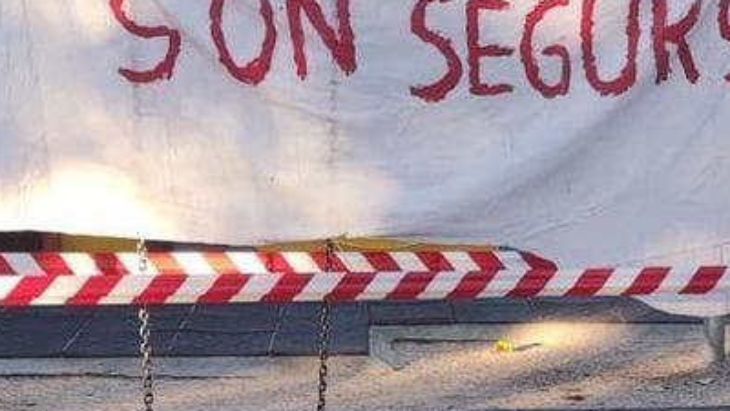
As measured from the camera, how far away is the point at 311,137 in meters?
3.92

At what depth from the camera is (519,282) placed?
3.81 meters

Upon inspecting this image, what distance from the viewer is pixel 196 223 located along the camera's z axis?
3.95 m

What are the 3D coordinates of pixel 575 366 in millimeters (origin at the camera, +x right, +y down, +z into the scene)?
(1207, 920, 7591)

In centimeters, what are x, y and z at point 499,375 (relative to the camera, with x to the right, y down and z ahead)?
(74, 94, 738)

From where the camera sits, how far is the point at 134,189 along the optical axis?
3929 mm

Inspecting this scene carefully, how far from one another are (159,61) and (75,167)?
39 cm

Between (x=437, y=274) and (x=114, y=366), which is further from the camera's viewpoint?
(x=114, y=366)

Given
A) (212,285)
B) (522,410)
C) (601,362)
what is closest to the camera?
(212,285)

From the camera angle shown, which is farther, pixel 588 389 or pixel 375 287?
pixel 588 389

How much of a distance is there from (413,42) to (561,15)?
45 centimetres

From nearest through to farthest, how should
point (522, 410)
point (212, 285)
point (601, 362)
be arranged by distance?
1. point (212, 285)
2. point (522, 410)
3. point (601, 362)

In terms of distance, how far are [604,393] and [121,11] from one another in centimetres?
397

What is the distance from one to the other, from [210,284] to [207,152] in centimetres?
42

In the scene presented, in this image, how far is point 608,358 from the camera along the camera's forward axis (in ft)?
25.5

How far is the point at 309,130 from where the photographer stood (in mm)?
3923

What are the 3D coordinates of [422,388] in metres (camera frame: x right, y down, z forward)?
(0.31, 0.96, 7.11)

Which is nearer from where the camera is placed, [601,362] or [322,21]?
[322,21]

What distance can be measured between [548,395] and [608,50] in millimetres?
3383

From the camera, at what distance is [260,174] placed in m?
3.93

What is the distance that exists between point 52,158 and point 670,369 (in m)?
4.54

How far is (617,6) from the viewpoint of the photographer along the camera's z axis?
3.89m

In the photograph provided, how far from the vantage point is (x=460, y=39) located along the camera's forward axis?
12.7 feet
